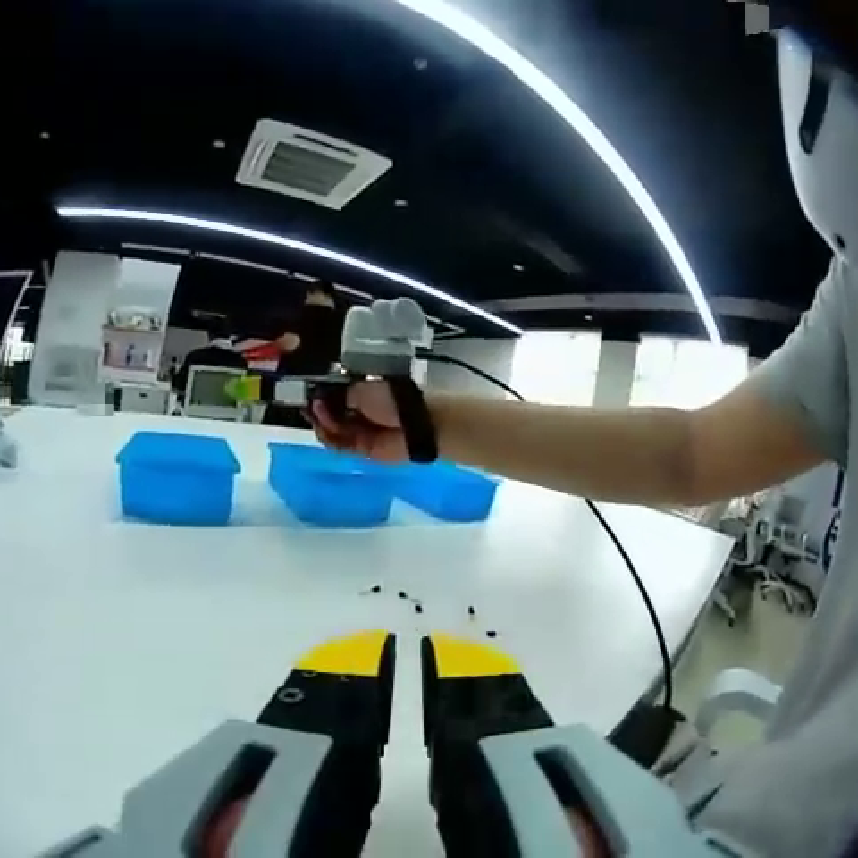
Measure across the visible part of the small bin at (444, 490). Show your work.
True span ~ 13.2 cm
Edge pixels: (399, 476), (490, 505)
Span in pixels = sqrt((490 - 399)**2 + (505 - 476)**2) = 96 px
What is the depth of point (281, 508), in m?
0.399
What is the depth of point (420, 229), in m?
3.033
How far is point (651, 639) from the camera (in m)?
0.220
